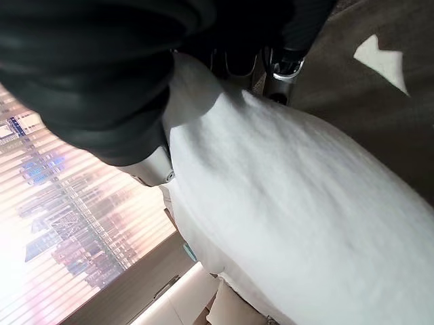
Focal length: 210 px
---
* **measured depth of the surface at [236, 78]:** 4.1 inches
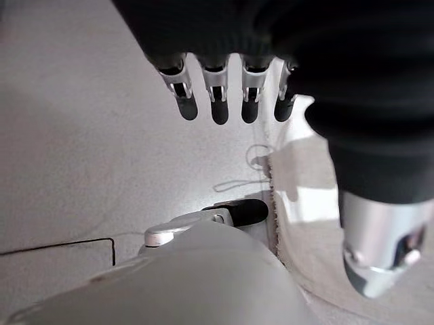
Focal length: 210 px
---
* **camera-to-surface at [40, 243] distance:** 23.6 inches
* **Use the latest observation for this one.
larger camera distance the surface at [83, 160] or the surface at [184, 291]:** The surface at [83, 160]
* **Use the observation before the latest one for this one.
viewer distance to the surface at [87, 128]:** 2.6 inches
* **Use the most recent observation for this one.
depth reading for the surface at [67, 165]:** 25.6 inches
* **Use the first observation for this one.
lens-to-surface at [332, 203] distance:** 2.7 inches
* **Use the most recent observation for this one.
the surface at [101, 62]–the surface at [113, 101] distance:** 6.6 inches
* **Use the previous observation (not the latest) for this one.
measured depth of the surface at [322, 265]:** 3.0 inches
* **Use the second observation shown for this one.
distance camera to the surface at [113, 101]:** 27.4 inches
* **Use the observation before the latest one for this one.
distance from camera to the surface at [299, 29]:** 3.2 inches
